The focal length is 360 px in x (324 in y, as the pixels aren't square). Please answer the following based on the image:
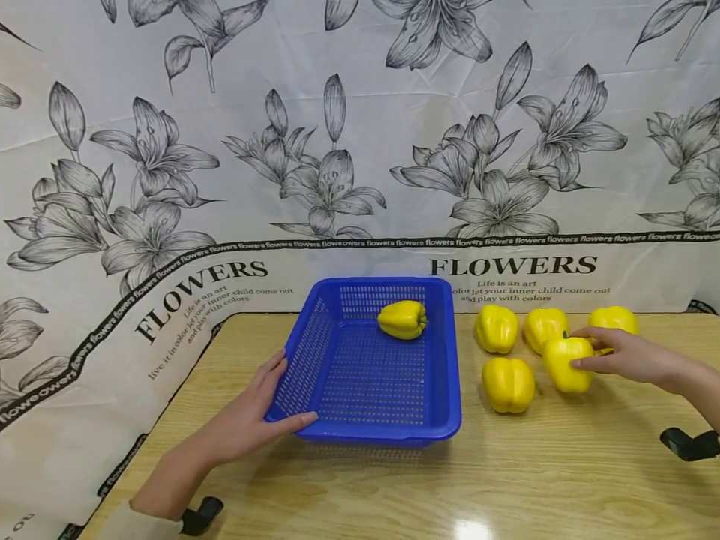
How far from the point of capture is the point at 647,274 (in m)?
0.62

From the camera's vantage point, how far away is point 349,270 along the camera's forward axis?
70.8 cm

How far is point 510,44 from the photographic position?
1.477 feet

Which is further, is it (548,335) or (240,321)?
(240,321)

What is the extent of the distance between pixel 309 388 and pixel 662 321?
66.0 centimetres

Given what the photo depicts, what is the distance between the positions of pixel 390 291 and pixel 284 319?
0.854 ft

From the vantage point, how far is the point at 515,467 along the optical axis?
0.47m

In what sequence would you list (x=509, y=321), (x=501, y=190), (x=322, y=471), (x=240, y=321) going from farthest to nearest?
1. (x=240, y=321)
2. (x=509, y=321)
3. (x=501, y=190)
4. (x=322, y=471)

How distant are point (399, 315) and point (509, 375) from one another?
8.66 inches

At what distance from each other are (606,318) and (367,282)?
43.5 centimetres

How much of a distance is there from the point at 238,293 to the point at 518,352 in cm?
57.6

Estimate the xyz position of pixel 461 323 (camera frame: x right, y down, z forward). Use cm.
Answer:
(20.4, 12.0, 71.8)

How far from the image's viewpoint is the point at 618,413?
0.51 m

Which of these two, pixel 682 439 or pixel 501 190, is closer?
pixel 682 439

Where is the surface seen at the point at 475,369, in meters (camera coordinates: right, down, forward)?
(0.197, 0.187, 0.603)

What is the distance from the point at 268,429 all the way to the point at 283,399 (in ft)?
0.28

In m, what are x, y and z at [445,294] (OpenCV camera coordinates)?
(0.154, 0.050, 0.639)

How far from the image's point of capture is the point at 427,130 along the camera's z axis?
529 mm

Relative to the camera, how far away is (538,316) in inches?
24.38

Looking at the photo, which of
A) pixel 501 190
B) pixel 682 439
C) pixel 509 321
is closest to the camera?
pixel 682 439

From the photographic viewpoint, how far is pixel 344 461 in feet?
1.68

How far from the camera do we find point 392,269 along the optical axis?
0.69 m
